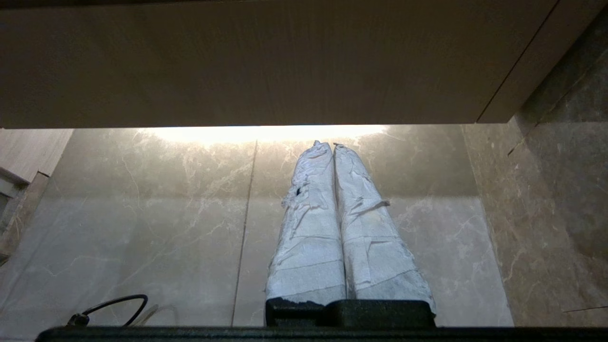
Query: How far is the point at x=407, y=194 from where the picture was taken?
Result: About 77.5 cm
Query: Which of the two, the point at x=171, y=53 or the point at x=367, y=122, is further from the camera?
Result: The point at x=367, y=122
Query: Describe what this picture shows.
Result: A gripper with two fingers wrapped in white material points toward a wood-look panel, with marble-patterned tiles behind and a bright glow along the panel's edge.
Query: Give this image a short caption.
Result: White-wrapped gripper near a wood-look panel
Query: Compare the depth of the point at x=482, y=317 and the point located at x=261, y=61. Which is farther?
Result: The point at x=482, y=317
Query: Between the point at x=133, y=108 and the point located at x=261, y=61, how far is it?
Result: About 26.4 cm
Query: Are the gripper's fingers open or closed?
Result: Closed, or nearly so
